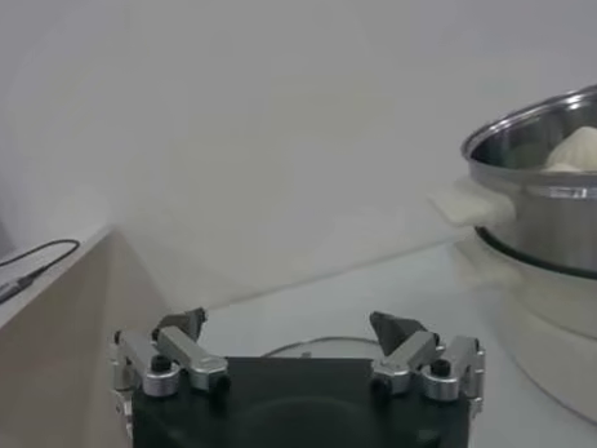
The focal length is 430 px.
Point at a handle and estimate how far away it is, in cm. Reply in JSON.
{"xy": [469, 205], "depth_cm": 33.0}
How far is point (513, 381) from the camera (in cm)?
40.3
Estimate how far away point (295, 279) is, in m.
0.73
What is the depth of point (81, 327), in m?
0.79
